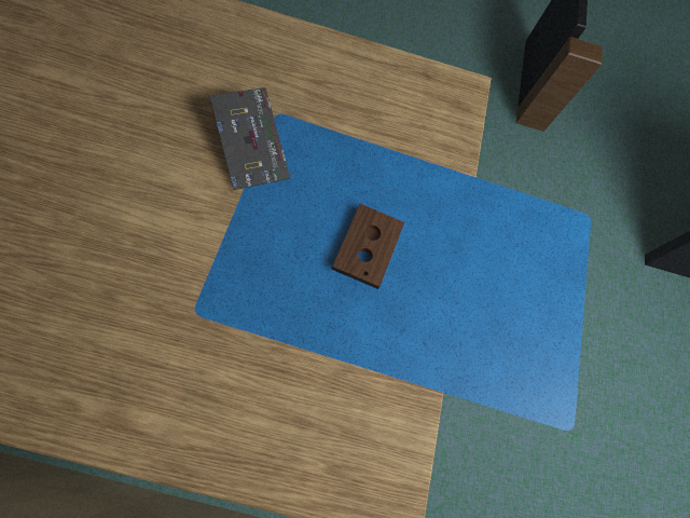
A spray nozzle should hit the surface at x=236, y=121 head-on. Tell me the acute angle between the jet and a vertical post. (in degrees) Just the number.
12

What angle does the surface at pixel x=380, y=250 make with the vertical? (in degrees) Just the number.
90

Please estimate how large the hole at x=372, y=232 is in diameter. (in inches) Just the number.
1

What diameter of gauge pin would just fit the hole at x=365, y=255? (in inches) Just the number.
1

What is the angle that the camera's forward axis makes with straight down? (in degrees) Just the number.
24

